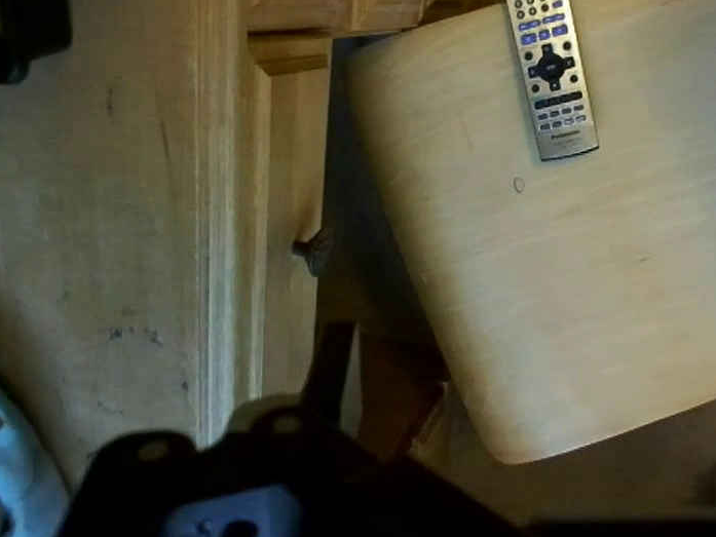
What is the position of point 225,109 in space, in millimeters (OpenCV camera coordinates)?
(-64, -78, 373)

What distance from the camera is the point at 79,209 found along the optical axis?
41.9cm

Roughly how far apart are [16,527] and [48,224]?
6.51 inches

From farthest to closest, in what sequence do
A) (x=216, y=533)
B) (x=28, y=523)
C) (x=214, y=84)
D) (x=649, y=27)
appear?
1. (x=649, y=27)
2. (x=28, y=523)
3. (x=214, y=84)
4. (x=216, y=533)

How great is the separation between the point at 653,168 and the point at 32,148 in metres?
0.47

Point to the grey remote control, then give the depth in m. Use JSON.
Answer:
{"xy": [549, 59], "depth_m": 0.623}

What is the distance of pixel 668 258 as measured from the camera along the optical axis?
63.9 cm

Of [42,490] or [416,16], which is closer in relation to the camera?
[42,490]

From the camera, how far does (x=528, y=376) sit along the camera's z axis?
0.73 metres

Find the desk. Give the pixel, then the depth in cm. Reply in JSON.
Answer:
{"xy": [99, 193], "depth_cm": 41.0}

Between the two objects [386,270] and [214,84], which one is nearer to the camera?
[214,84]

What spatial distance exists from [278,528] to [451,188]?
0.60 meters

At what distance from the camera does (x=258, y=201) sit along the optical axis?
16.63 inches

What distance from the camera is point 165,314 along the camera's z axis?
0.42 meters

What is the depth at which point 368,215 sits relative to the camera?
1140mm

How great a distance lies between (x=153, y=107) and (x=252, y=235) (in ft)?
0.29

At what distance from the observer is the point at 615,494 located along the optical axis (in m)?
1.20

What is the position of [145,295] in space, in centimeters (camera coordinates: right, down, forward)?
(-11.5, 1.4, 42.3)

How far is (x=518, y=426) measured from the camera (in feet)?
2.48
